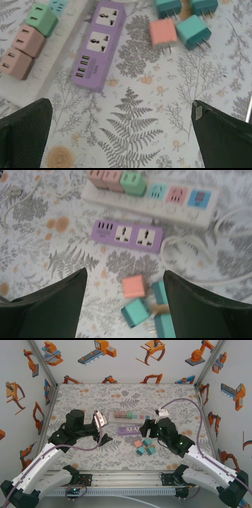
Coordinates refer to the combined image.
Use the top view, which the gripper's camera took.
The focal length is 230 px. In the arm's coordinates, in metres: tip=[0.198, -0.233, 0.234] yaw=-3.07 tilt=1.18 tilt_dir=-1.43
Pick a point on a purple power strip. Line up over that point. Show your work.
Purple power strip: pixel (98, 42)
Going straight down, the gripper lands at: (143, 129)
Offset right in the picture ≈ -0.071 m
Offset up in the picture ≈ 0.141 m
Picture right, in the arm's axes = (cos(yaw), sin(yaw)) = (cos(-3.07), sin(-3.07)) = (-0.997, -0.072)
Picture up, in the arm's axes = (-sin(yaw), cos(yaw)) = (0.072, -0.997)
Move = offset right * picture right + offset up * picture up = -0.071 * (-0.997, -0.072) + 0.141 * (0.072, -0.997) = (0.081, -0.135) m
Goal = tip + move = (0.198, -0.233) + (0.081, -0.135) = (0.279, -0.368) m
Distance to move = sqrt(0.081^2 + (-0.135)^2) = 0.157 m
Already lined up (within 0.02 m)? 0.157 >= 0.02, so no
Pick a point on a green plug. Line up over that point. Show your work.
Green plug: pixel (40, 20)
Going straight down, the gripper lands at: (143, 129)
Offset right in the picture ≈ -0.154 m
Offset up in the picture ≈ 0.163 m
Picture right, in the arm's axes = (cos(yaw), sin(yaw)) = (cos(-3.07), sin(-3.07)) = (-0.997, -0.072)
Picture up, in the arm's axes = (-sin(yaw), cos(yaw)) = (0.072, -0.997)
Move = offset right * picture right + offset up * picture up = -0.154 * (-0.997, -0.072) + 0.163 * (0.072, -0.997) = (0.165, -0.151) m
Goal = tip + move = (0.198, -0.233) + (0.165, -0.151) = (0.363, -0.384) m
Distance to move = sqrt(0.165^2 + (-0.151)^2) = 0.224 m
Already lined up (within 0.02 m)? 0.224 >= 0.02, so no
